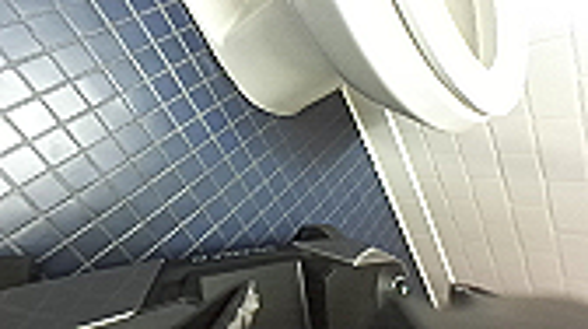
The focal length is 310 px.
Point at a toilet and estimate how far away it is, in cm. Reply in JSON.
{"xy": [428, 54], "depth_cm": 34.4}
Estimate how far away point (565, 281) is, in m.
0.818
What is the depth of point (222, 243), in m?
0.667
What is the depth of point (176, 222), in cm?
61.5
